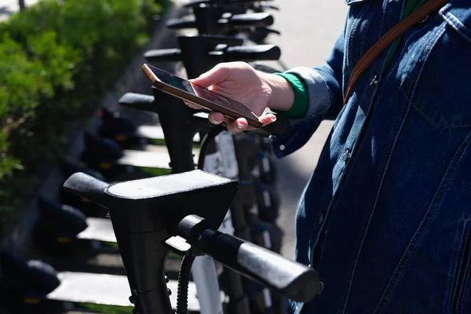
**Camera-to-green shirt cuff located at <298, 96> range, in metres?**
Approximately 1.3 metres.

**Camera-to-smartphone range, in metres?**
Approximately 1.1 metres.

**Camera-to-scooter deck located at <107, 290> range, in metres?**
Approximately 2.2 metres.

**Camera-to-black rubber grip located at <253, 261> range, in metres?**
Approximately 0.9 metres.

